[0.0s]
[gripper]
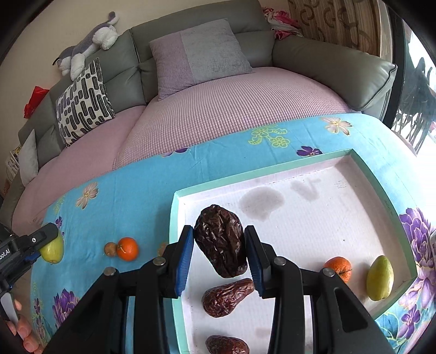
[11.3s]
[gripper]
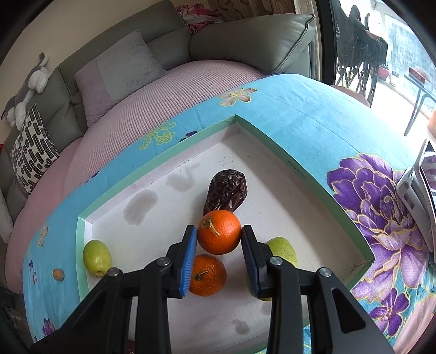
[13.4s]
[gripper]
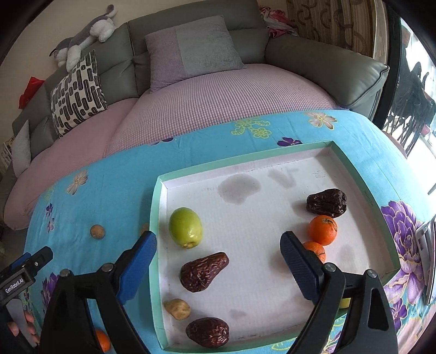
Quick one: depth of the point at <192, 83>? 51.2 cm
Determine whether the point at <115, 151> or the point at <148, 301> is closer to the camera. The point at <148, 301>
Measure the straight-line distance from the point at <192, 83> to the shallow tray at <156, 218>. 51.2 cm
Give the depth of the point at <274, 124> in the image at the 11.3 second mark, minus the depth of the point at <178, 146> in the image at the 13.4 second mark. -9.2 cm
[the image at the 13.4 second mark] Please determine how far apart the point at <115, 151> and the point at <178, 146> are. 23.9 cm
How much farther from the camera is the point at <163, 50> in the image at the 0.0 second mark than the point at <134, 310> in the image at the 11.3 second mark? 39.6 cm
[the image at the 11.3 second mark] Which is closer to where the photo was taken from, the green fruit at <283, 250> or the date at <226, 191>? The green fruit
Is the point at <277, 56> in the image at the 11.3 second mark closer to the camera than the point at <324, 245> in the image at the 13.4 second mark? No
